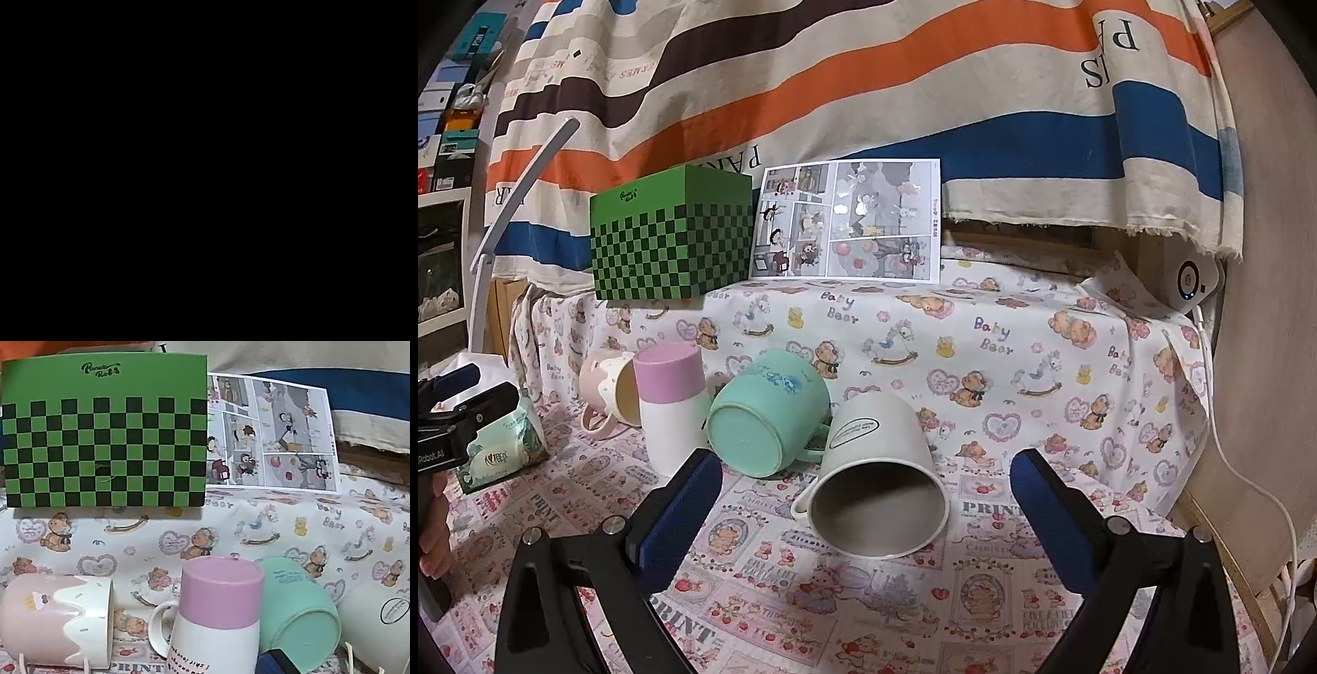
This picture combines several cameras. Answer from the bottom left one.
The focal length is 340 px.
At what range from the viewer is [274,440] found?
44.4cm

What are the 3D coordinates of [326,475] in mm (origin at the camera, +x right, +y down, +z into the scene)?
(174, -48, 463)

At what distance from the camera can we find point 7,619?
22.7cm

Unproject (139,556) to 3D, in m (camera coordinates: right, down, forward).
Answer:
(-0.061, 0.045, 0.311)

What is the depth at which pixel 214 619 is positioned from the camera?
9.17 inches

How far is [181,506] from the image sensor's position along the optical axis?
11.68 inches

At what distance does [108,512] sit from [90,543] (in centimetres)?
3.4

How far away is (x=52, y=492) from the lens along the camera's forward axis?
0.269 metres

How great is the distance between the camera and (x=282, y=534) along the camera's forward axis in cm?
34.1

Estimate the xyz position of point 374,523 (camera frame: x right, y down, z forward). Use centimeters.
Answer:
(20.0, 1.2, 36.4)

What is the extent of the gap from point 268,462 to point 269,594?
19.5cm

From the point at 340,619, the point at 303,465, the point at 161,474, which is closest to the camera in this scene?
the point at 161,474

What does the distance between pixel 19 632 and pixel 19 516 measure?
109 millimetres

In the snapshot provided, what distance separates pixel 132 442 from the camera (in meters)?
0.275

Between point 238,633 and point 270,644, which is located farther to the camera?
point 270,644

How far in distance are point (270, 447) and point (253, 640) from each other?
0.873ft

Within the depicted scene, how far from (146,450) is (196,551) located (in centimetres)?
10.8

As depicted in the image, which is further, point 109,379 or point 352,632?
point 352,632

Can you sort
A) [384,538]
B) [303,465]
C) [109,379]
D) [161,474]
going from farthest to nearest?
[303,465] > [384,538] > [161,474] > [109,379]

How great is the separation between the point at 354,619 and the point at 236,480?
0.211 metres

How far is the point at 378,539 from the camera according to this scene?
368 millimetres

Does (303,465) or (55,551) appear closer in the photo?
(55,551)

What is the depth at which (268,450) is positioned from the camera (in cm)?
43.9
